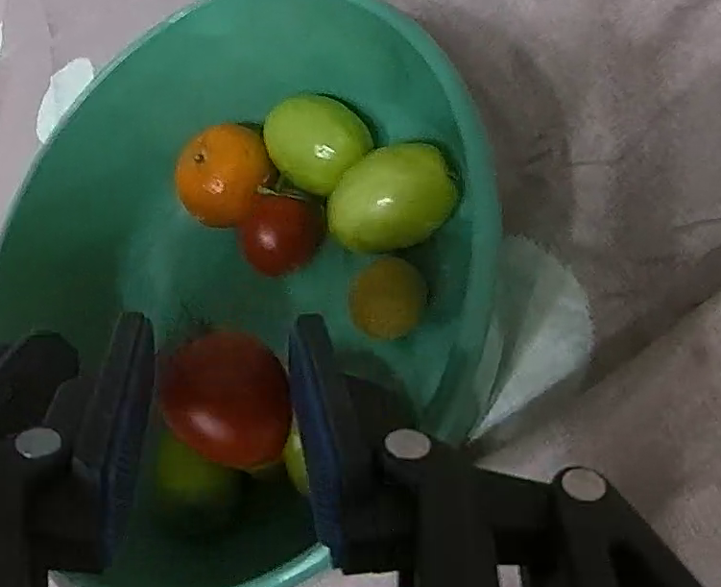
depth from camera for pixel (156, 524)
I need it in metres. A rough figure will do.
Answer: Around 0.19 m.
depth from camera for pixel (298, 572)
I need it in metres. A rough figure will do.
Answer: Around 0.12 m.
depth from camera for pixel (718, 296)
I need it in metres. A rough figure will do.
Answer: Around 0.14 m.
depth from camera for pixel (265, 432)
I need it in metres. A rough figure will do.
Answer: Around 0.12 m.
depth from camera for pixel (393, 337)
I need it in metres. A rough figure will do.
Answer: Around 0.20 m.
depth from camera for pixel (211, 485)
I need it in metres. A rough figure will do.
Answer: Around 0.19 m.
